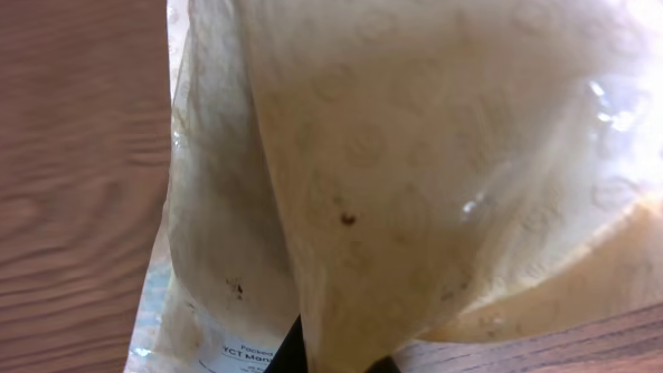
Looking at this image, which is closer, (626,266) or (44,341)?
(626,266)

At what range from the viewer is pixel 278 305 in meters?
0.151

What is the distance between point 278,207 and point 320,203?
0.69 inches

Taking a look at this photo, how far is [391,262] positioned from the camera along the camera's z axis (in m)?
0.154

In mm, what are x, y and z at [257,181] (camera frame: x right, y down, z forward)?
(-31, -2, 153)

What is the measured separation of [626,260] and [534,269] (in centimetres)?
3.9

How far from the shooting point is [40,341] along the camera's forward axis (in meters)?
0.170

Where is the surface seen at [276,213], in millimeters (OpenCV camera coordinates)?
(-23, 12, 153)

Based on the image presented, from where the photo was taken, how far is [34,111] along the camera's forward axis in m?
0.161

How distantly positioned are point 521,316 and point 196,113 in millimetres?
161

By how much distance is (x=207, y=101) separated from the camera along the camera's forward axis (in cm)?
15.1

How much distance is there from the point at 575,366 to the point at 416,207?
0.098 meters

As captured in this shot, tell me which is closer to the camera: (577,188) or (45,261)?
(577,188)

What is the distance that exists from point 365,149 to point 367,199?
0.069ft

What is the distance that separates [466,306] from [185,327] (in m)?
0.122

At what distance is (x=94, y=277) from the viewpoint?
165 mm

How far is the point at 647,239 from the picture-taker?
0.147 m

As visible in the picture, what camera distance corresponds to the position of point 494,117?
0.147m

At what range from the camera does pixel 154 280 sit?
0.528ft

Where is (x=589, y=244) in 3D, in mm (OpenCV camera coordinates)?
(107, 24, 148)
